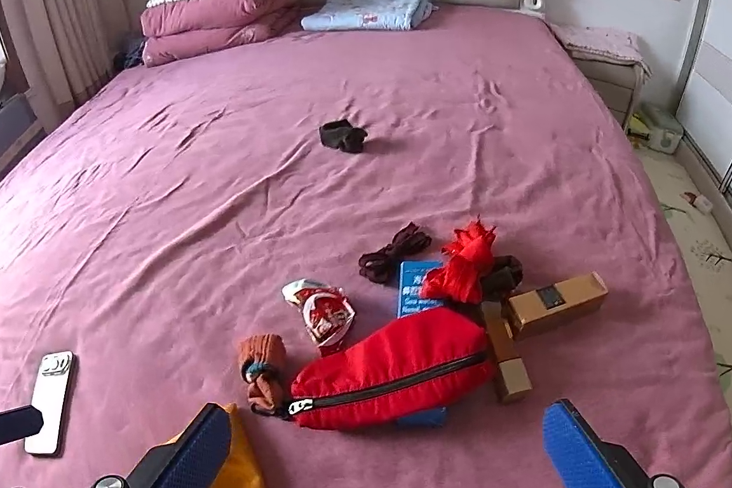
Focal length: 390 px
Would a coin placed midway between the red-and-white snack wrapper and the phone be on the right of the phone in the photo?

yes

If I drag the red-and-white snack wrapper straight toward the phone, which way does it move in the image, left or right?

left

